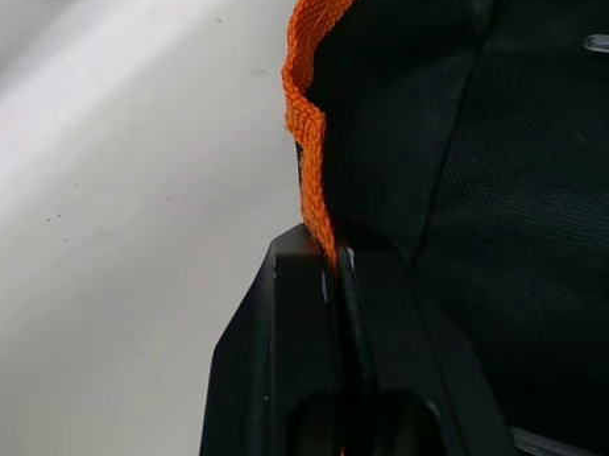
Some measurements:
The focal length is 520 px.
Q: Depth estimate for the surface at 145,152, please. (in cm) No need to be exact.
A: 17 cm.
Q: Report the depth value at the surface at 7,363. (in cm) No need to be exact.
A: 15 cm.
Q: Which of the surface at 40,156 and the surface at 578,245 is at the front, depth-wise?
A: The surface at 578,245.
